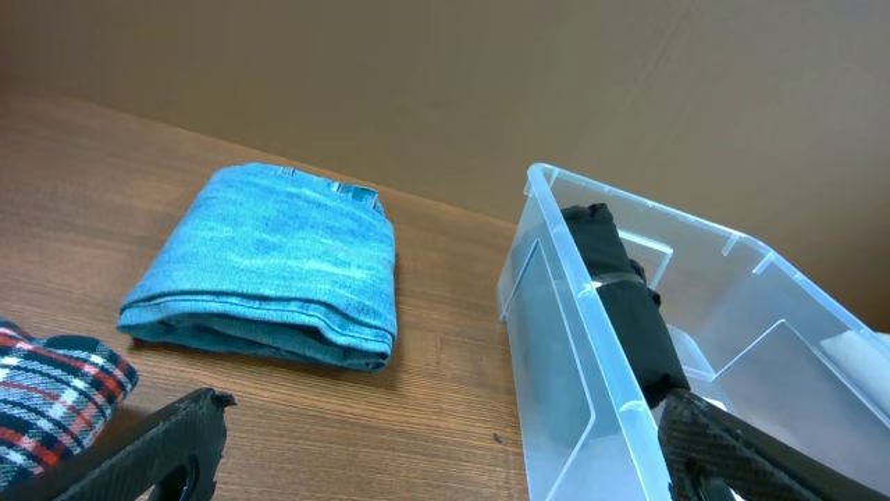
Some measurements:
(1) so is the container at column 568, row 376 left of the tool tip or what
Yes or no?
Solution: No.
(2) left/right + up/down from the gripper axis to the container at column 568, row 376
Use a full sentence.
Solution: The sideways and vertical offset from the gripper's axis to the container at column 568, row 376 is 0.07 m to the right and 0.10 m down.
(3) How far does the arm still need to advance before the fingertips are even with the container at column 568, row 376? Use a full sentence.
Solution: Along the tool axis, the container at column 568, row 376 sits beyond the tool tip by 0.13 m.
